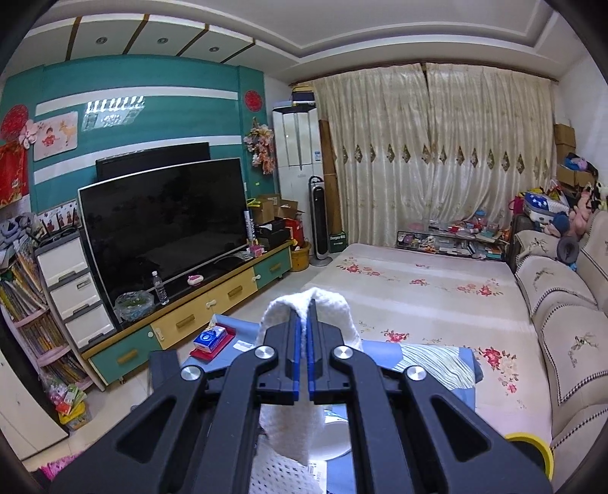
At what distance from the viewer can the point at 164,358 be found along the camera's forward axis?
17.1 centimetres

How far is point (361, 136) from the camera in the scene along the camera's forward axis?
8.456 feet

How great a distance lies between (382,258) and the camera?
7.457 feet

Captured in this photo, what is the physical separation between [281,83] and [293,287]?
269.2 cm

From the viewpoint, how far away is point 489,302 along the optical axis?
126.8cm

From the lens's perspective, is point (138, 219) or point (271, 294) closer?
point (138, 219)

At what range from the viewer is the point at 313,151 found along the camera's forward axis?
100.75 inches

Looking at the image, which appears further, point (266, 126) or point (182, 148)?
point (266, 126)

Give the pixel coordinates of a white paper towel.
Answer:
[304,300]

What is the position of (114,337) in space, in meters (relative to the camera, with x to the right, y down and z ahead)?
(-1.150, 0.539, 1.015)

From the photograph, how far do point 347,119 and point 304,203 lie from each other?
1.240 m

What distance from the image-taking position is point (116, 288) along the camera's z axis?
127.0cm

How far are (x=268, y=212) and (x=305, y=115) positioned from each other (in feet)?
4.077

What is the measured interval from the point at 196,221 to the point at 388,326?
1661mm

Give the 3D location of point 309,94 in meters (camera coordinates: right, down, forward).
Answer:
(0.095, -1.816, 2.297)

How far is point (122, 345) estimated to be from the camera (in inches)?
42.01

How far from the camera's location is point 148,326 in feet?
4.048

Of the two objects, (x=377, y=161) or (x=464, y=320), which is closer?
(x=464, y=320)
